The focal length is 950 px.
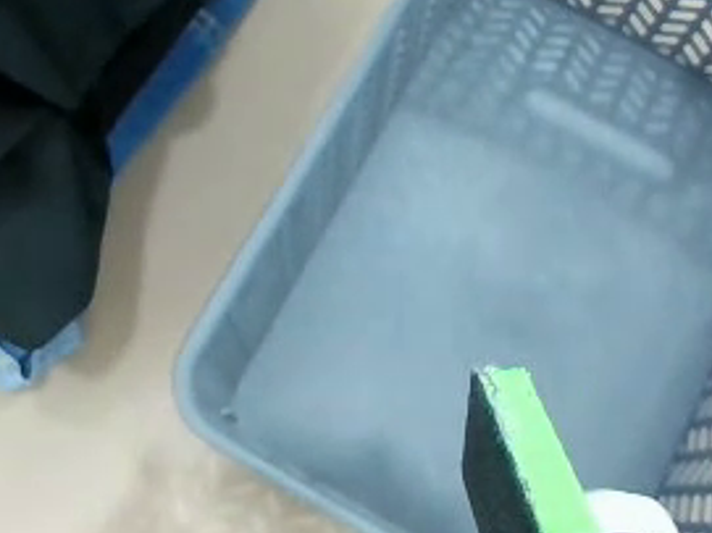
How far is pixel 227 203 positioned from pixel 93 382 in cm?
10.8

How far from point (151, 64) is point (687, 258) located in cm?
28.2

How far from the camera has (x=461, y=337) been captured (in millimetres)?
452

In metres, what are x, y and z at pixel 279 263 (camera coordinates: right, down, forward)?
(-0.030, -0.001, 0.381)

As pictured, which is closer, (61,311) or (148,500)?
(61,311)

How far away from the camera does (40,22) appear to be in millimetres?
257

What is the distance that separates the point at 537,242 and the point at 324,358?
0.118 m

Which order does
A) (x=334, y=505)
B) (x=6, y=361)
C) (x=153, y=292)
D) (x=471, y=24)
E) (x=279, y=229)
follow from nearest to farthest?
(x=334, y=505), (x=279, y=229), (x=6, y=361), (x=153, y=292), (x=471, y=24)

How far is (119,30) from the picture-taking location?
0.311 m

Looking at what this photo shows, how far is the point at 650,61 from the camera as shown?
49.4cm

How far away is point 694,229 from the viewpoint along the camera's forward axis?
47.4 cm

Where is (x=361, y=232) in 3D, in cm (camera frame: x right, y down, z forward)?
(0.3, -1.6, 45.8)

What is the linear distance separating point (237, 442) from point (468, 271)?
181 millimetres

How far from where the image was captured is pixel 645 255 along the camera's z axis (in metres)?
0.468

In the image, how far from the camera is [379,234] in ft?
1.507

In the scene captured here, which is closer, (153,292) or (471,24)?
(153,292)

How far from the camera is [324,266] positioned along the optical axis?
0.453m

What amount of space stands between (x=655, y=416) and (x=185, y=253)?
0.242m

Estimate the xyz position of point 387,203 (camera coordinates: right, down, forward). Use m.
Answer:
(0.015, -0.030, 0.464)

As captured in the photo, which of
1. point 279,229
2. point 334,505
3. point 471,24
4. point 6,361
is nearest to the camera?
point 334,505

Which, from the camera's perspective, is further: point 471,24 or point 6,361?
point 471,24

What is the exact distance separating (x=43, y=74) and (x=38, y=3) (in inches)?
0.86

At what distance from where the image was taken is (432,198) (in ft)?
1.529
